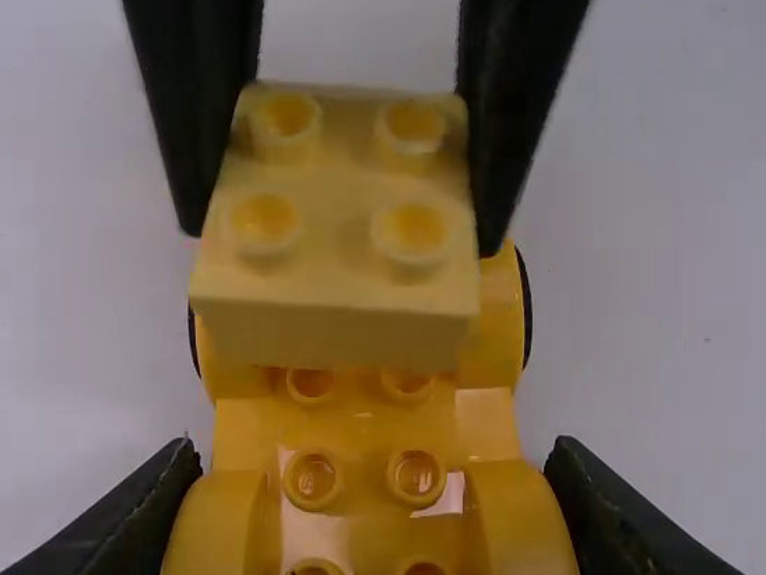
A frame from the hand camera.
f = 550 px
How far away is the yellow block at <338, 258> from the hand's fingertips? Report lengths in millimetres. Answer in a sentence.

I estimate 46 millimetres.

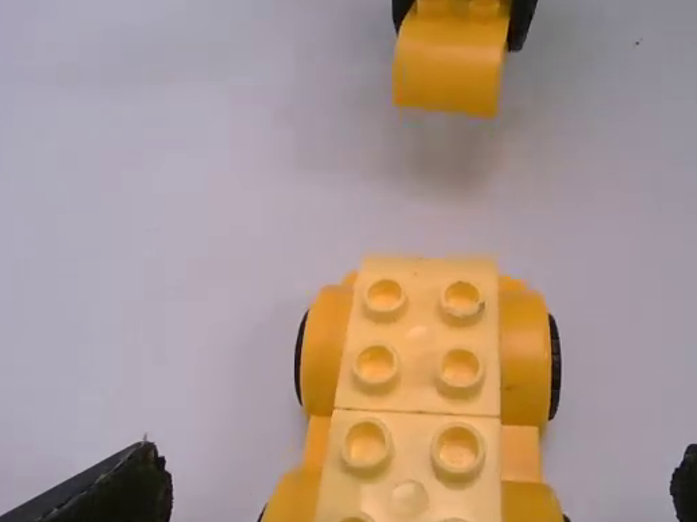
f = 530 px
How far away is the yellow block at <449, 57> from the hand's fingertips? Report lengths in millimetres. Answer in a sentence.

I estimate 118 millimetres.

